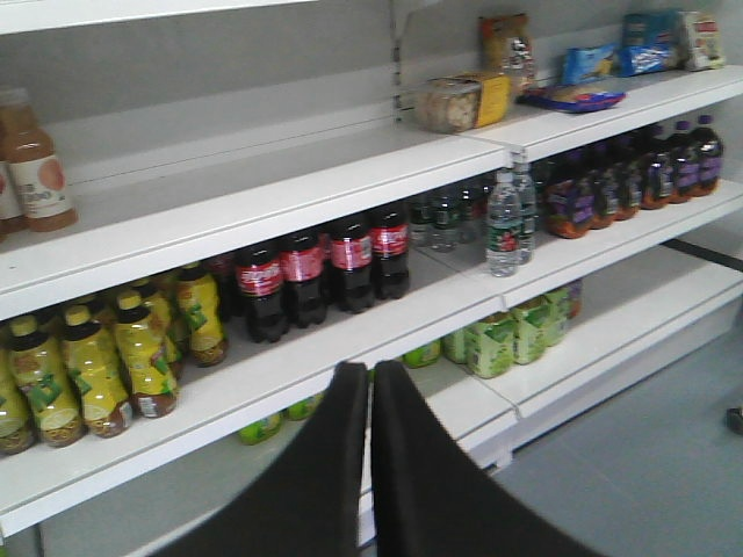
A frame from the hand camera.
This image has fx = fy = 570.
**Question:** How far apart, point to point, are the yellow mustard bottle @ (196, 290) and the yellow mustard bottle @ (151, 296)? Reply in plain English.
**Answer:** I get 79 millimetres.

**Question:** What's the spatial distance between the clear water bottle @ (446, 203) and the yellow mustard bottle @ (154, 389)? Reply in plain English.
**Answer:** ~731 millimetres

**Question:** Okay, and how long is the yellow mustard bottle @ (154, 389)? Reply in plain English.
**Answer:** Maybe 201 millimetres.

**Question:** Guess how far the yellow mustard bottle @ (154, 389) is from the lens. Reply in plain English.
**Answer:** 862 millimetres, roughly.

